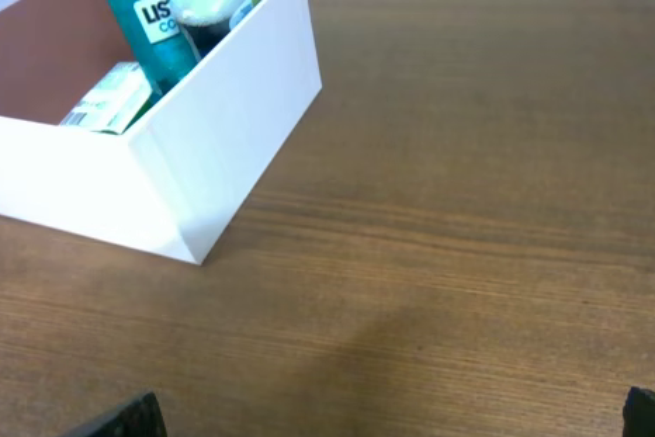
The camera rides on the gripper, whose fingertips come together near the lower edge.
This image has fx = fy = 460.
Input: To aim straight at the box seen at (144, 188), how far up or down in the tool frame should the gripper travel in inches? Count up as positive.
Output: 0.2
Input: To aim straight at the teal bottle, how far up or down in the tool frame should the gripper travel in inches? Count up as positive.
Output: 2.7
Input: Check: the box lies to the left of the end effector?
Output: Yes
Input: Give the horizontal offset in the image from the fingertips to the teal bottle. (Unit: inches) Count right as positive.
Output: -5.6
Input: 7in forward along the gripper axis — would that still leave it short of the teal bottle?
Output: Yes
